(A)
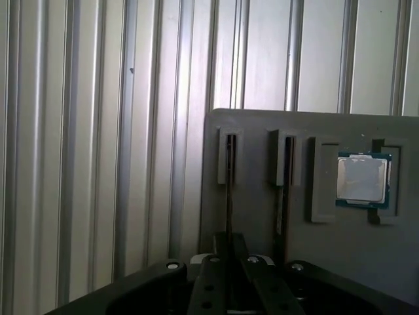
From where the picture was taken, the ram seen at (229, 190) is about 167 mm away.
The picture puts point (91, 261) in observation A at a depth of 187 mm.
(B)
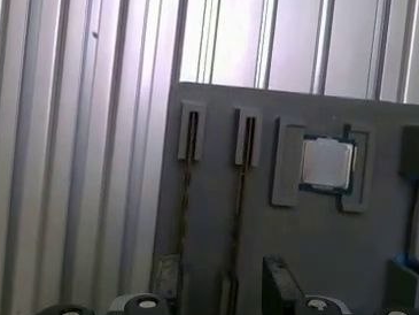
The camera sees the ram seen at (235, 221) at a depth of 308 mm.
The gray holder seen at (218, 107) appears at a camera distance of 301 mm.
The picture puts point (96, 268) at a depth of 314 mm.
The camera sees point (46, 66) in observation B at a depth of 299 mm.
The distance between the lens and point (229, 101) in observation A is 184 mm.
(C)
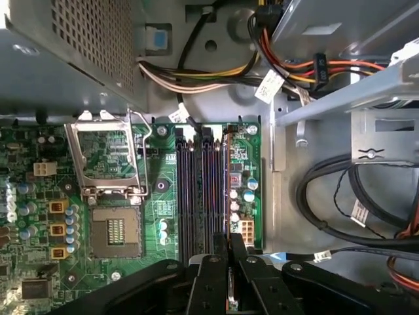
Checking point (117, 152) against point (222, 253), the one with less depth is point (222, 253).
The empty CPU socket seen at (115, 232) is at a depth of 208 mm.
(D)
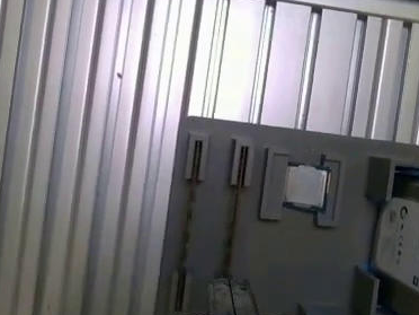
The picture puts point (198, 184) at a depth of 363 mm.
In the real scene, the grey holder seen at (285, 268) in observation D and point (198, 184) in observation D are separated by 100 mm, point to point.
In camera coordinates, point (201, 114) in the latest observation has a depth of 369 mm.
